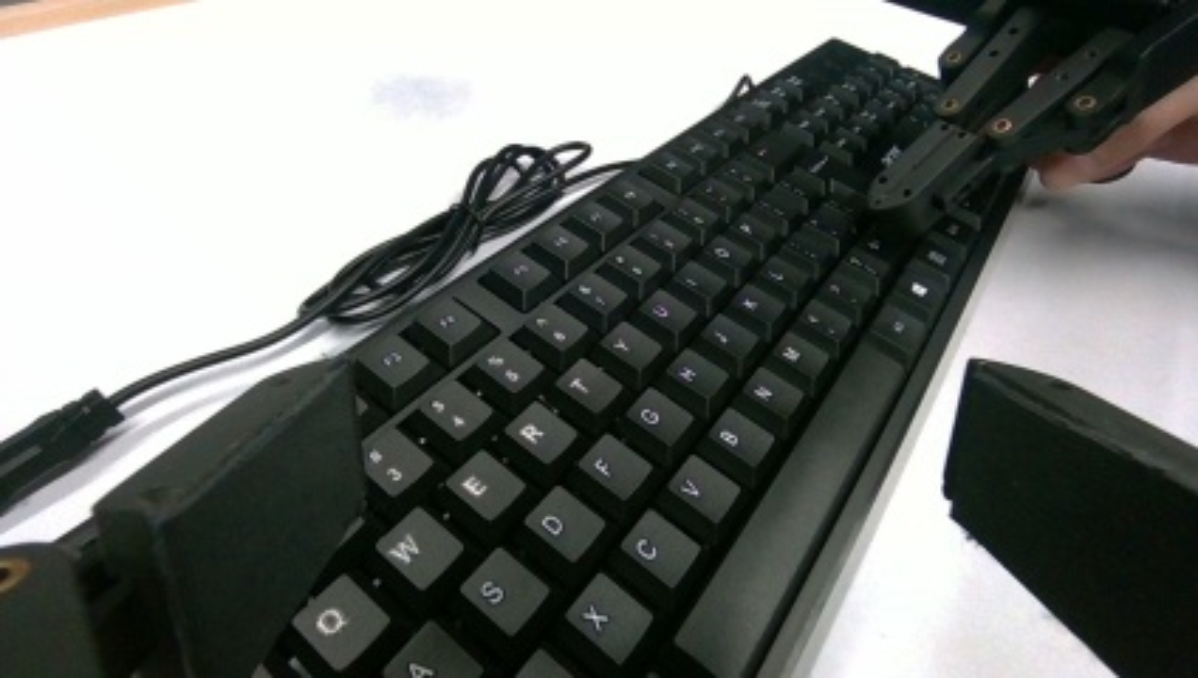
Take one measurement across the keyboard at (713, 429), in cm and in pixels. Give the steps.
Actual span ≈ 13.0 cm
Opposite edges: (428, 297), (868, 502)
Apparent span = √((868 − 428)² + (502 − 297)²) = 485 px
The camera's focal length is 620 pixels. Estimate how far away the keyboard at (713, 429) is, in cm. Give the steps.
Distance from the camera = focal length × actual span / apparent span = 620 × 13.0 / 485 = 16.6 cm
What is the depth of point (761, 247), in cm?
21.1
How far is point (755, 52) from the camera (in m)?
0.37
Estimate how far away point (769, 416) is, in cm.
16.4
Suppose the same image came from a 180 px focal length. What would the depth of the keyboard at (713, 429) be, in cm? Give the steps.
Distance from the camera = focal length × actual span / apparent span = 180 × 13.0 / 485 = 4.8 cm
